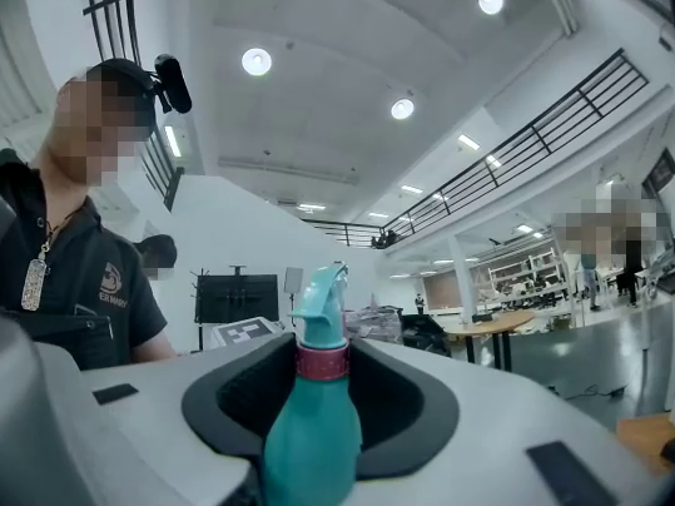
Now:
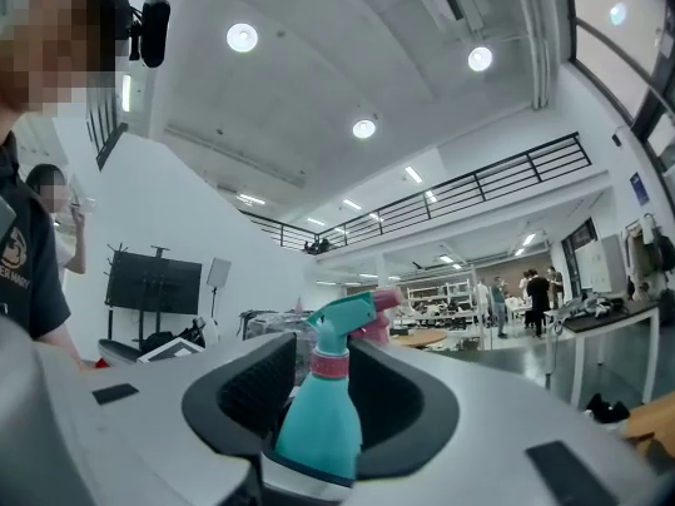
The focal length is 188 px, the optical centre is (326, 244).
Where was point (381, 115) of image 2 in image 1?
[415, 90]
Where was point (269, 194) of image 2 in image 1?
[328, 198]
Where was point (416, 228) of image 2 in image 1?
[484, 200]
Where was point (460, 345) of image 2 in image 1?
[550, 325]
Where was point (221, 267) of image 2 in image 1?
[294, 275]
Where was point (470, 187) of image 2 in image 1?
[531, 141]
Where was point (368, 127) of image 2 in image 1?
[406, 106]
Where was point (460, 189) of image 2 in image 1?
[521, 147]
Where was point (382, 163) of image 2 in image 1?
[432, 139]
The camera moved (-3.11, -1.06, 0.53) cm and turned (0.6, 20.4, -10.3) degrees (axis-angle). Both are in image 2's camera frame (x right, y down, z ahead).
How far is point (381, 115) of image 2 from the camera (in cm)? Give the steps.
In image 1: (415, 90)
Lens distortion: too large to triangulate
Depth by eye ~ 374.7 cm
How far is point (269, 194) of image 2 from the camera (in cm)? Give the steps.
In image 1: (328, 198)
Lens distortion: small
With the camera's turn undone = (328, 198) rotated by (-0.6, -20.4, 10.3) degrees = (268, 193)
Parallax in x = 268 - 269 = -1 px, too small to triangulate
Depth by eye ~ 617.0 cm
